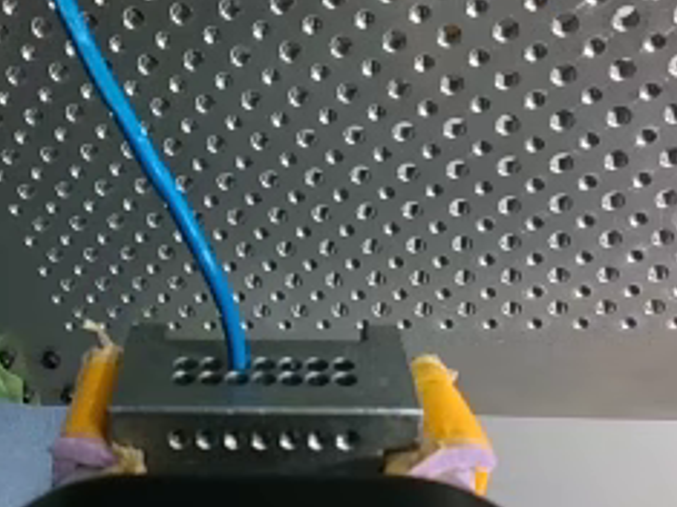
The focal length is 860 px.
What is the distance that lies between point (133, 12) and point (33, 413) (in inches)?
15.70

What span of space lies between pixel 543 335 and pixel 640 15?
0.16 metres

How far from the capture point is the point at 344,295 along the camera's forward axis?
41.8 centimetres

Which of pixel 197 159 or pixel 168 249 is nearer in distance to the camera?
pixel 197 159

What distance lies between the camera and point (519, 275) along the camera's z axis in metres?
0.40

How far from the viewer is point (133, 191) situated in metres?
0.39

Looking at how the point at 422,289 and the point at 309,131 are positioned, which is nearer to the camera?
the point at 309,131

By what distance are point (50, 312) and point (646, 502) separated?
34.3 centimetres

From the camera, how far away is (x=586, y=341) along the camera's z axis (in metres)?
0.42

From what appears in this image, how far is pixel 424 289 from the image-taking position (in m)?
0.41

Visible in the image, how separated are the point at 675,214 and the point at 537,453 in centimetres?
17.6

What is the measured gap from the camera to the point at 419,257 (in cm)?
39.8

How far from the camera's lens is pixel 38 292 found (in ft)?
1.46

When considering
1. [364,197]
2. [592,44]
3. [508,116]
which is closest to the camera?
[592,44]

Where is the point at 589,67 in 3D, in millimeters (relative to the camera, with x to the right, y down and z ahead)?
(91, -68, 329)

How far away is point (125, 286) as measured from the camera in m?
0.43

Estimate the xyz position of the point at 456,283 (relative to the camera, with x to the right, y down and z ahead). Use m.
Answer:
(0.054, 0.014, 0.405)
